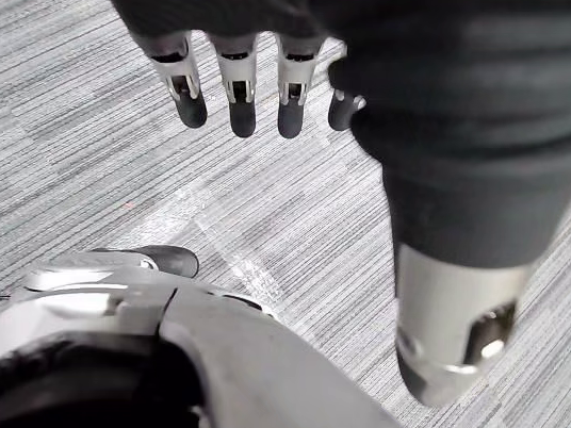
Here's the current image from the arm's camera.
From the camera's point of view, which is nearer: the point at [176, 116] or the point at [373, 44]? The point at [373, 44]
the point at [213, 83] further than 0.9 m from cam No
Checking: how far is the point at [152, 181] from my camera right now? 0.547 m
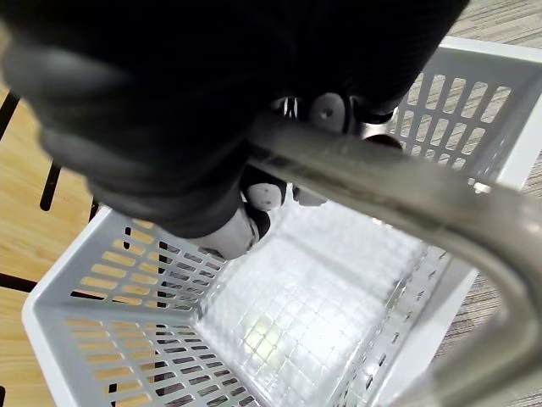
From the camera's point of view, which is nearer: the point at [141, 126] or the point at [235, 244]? The point at [141, 126]
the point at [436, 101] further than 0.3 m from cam No
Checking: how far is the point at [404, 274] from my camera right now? 0.291 m
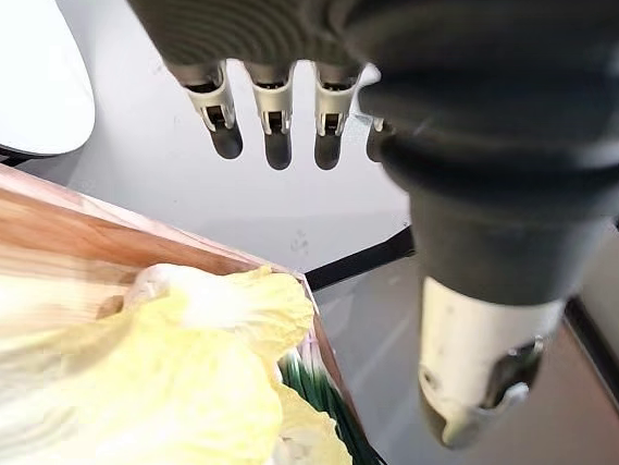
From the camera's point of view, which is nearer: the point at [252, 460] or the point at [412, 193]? The point at [412, 193]
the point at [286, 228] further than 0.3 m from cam Yes
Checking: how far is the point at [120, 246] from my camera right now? 0.206 m
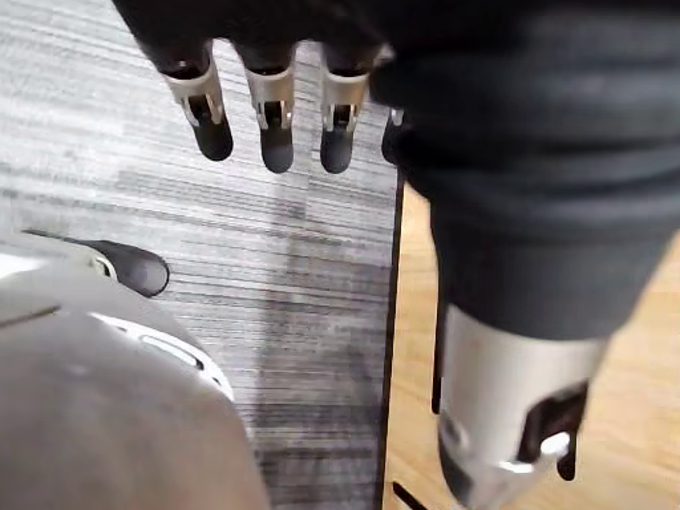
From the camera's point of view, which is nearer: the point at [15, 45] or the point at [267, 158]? The point at [267, 158]
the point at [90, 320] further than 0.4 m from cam No
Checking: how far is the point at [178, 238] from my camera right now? 0.571 m
